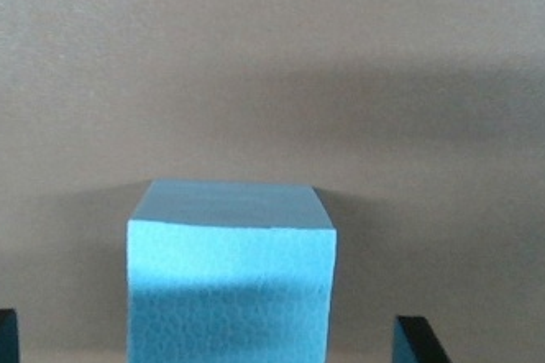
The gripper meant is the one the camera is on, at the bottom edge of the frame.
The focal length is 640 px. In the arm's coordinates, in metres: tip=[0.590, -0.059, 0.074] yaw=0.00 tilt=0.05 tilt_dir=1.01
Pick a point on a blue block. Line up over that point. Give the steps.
Blue block: at (227, 301)
Spot straight below the gripper: (207, 338)
Error right in the picture: about 0.006 m
Error up in the picture: about 0.010 m
Picture right, in the arm's axes = (cos(yaw), sin(yaw)) = (cos(0.00), sin(0.00)) = (1.000, 0.000)
Picture up, in the arm's axes = (-sin(yaw), cos(yaw)) = (0.000, 1.000)
Move = error right * picture right + error up * picture up = 0.006 * (1.000, 0.000) + 0.010 * (0.000, 1.000) = (0.006, 0.010) m
Goal = tip + move = (0.590, -0.059) + (0.006, 0.010) = (0.596, -0.049) m
Distance to move = sqrt(0.006^2 + 0.010^2) = 0.012 m
Lined up before moving (within 0.02 m)? 0.012 < 0.02, so yes
